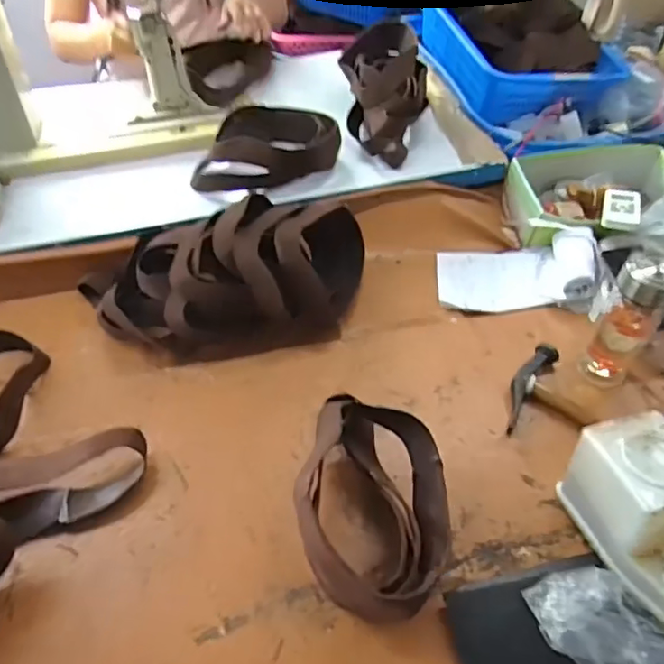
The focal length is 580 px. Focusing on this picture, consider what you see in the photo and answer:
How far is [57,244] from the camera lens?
91.1cm

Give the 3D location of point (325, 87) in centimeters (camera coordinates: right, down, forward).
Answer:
(-1.2, -45.0, 106.8)

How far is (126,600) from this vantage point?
63.7 centimetres

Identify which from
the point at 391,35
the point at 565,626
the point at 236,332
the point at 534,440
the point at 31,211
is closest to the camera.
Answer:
the point at 565,626

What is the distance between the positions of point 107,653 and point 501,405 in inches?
21.60

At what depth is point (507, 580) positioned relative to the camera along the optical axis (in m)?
0.64

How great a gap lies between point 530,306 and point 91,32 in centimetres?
105.0

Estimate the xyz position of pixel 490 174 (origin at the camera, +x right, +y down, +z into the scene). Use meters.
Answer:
(0.282, -0.280, 1.033)

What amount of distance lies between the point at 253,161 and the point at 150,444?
47.5 cm

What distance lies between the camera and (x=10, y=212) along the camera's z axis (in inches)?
36.44

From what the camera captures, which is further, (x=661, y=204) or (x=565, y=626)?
(x=661, y=204)

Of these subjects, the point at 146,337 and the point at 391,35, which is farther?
the point at 391,35

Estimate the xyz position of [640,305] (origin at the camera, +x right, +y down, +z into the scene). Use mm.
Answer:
(373, -32, 701)

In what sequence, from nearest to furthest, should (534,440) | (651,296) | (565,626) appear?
(565,626) < (651,296) < (534,440)

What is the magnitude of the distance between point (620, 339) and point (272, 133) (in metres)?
0.65

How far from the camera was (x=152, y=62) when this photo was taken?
1.01 meters

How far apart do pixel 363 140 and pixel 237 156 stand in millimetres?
238

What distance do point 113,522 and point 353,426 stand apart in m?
0.31

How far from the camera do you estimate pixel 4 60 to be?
933 mm

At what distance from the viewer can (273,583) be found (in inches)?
25.53

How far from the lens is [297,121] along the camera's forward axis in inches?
39.39

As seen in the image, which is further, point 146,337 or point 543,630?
point 146,337

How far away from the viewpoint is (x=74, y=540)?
674mm
